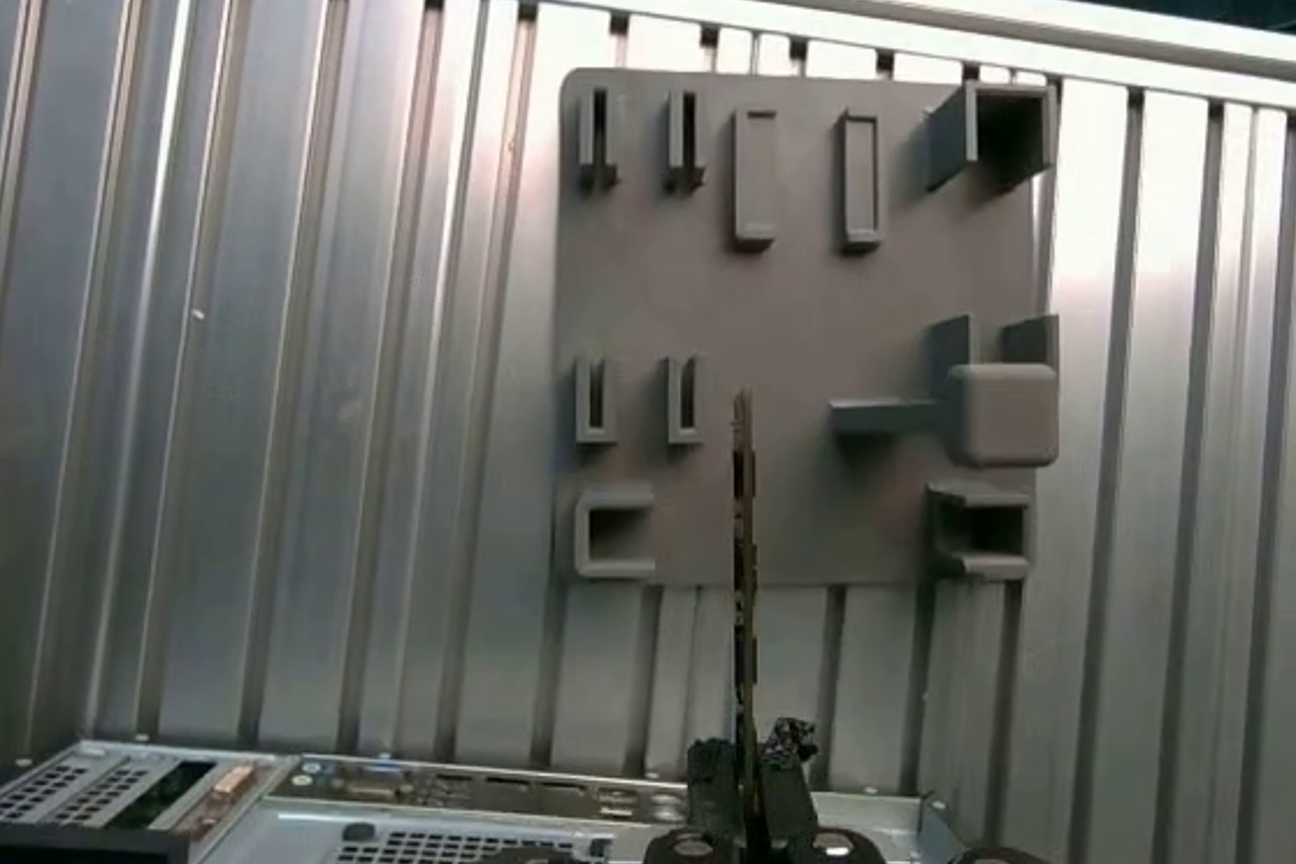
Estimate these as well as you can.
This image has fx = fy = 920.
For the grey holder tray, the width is 20.2 cm.
